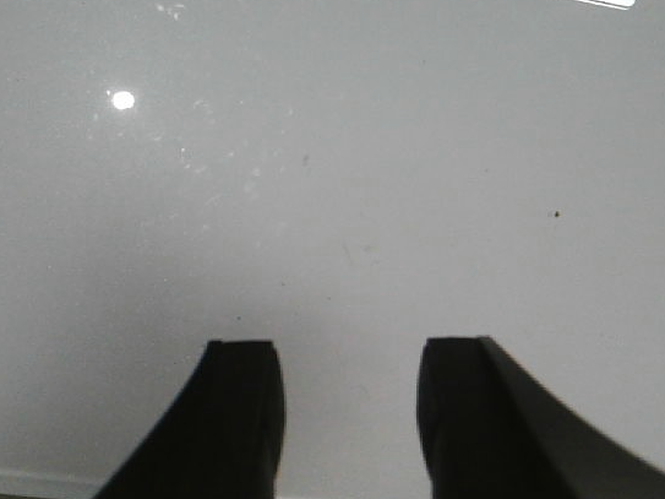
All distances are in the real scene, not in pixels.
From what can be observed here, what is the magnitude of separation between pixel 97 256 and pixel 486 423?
258 millimetres

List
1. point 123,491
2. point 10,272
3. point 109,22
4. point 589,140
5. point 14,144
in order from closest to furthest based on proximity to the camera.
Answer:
point 123,491, point 10,272, point 14,144, point 109,22, point 589,140

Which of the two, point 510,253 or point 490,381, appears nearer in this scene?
point 490,381

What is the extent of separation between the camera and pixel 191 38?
0.36 m

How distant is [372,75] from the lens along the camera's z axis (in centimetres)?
36.6

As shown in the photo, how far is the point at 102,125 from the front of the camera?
32.9 cm

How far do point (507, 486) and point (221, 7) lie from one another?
1.146 feet

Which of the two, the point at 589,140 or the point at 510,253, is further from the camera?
the point at 589,140

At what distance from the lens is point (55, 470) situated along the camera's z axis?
0.896ft

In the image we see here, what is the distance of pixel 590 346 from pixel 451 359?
255 millimetres

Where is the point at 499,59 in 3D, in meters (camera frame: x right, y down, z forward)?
(0.107, -0.122, 0.385)

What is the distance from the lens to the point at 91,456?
0.909 ft

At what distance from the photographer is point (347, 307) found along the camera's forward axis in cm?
31.6

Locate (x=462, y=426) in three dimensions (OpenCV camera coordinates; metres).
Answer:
(0.019, 0.026, 0.091)

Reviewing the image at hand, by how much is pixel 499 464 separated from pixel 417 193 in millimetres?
270

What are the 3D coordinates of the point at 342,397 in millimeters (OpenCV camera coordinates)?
(5, 73, 302)

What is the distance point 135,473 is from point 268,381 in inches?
1.05

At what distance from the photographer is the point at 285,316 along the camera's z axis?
310 mm

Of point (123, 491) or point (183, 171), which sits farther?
point (183, 171)

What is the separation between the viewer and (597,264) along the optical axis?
0.35 metres

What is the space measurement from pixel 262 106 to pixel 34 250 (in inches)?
5.64

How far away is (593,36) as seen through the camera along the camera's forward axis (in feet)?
1.32

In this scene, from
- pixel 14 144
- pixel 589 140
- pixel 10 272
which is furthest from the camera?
pixel 589 140
